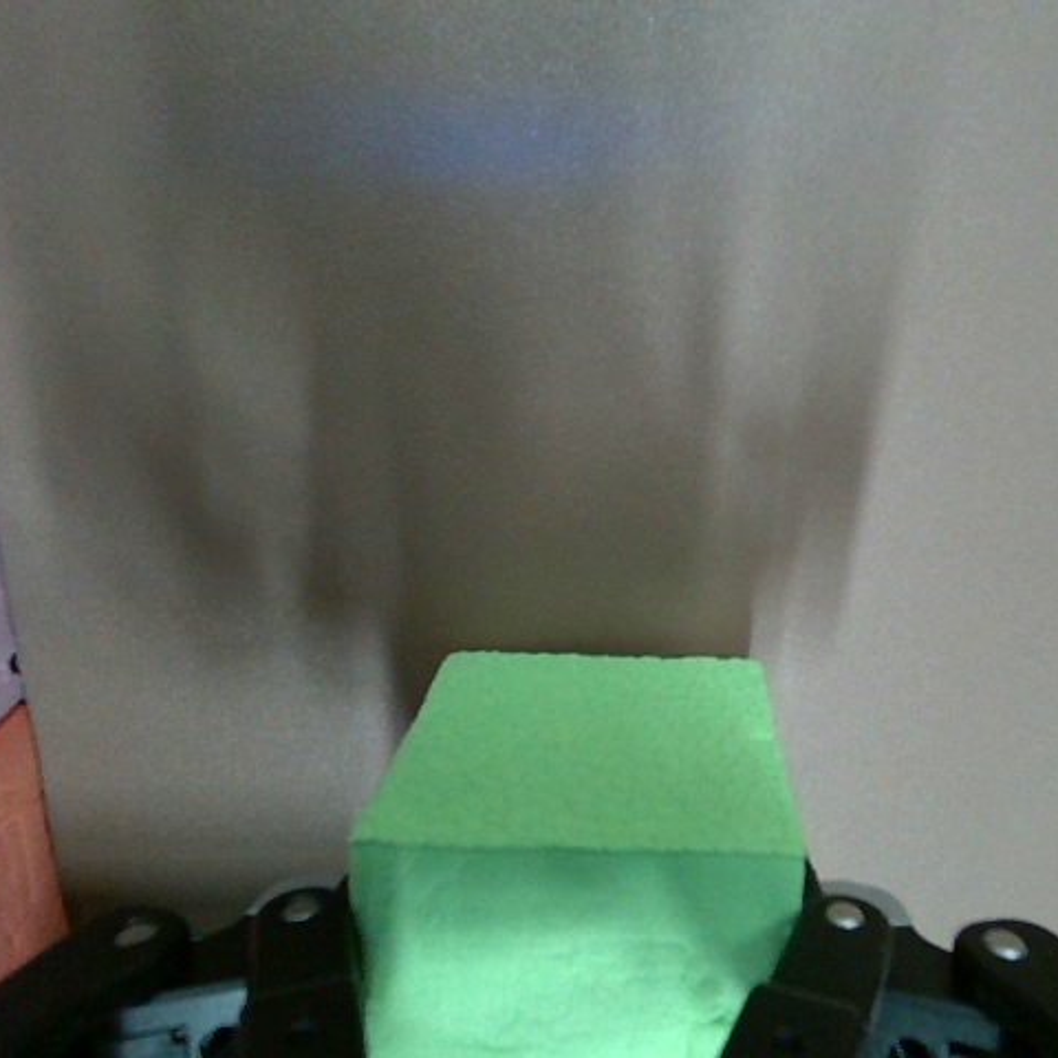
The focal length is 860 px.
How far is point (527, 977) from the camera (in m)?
0.11
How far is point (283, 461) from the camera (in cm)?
14.7
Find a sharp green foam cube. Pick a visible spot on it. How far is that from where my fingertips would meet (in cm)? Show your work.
Where the fingertips would meet: pixel (596, 861), depth ≈ 16.4 cm
Sharp green foam cube: pixel (578, 849), depth ≈ 10.8 cm
Forward = object depth - fingertip depth = 10.8 - 16.4 = -5.6 cm
Right of the fingertips ≈ 0.1 cm
Down from the fingertips ≈ -2.3 cm
Total distance = sqrt(forward^2 + right^2 + down^2) = sqrt((-5.6)^2 + 0.1^2 + (-2.3)^2) = 6.1 cm
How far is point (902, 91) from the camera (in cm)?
13.4
